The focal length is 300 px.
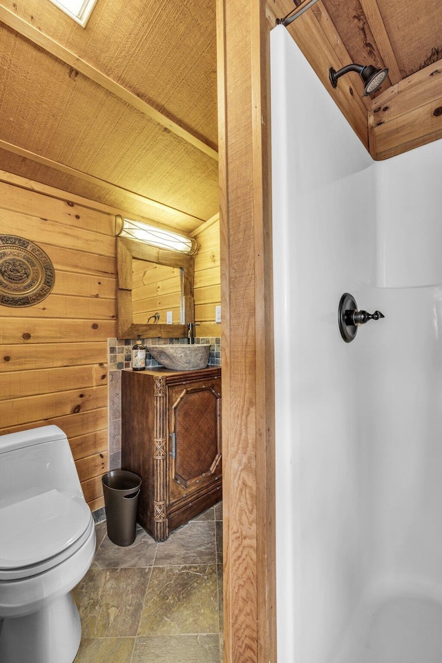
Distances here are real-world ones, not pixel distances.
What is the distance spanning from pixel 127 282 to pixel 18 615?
5.59 feet

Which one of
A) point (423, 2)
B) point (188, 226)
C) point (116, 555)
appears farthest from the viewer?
point (188, 226)

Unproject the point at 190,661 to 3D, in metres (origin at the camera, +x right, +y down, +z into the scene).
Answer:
(-0.11, 1.24, 1.13)

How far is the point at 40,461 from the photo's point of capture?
4.73 ft

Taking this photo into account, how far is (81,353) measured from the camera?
6.19 ft

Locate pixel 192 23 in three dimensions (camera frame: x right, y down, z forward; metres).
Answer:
(-0.11, -1.16, 1.13)

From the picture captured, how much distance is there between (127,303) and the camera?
211 cm

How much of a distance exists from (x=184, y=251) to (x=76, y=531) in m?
1.99

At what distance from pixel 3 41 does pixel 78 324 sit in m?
1.28

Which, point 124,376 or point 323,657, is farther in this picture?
point 124,376

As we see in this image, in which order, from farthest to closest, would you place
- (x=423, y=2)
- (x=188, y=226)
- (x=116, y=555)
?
(x=188, y=226) > (x=116, y=555) > (x=423, y=2)

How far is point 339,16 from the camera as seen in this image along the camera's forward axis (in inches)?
41.9

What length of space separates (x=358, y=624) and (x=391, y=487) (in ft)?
1.60

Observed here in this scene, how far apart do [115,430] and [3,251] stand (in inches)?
50.2

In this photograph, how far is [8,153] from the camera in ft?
4.95

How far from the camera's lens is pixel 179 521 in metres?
1.90

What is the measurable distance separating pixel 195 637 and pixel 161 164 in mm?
2321

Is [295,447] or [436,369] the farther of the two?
[436,369]

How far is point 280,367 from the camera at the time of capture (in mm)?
703

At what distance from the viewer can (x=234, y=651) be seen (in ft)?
2.45

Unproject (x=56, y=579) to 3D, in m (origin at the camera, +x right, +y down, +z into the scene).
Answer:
(-0.55, 0.84, 1.01)

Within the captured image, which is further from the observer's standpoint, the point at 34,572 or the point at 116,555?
the point at 116,555

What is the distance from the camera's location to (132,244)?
215 centimetres
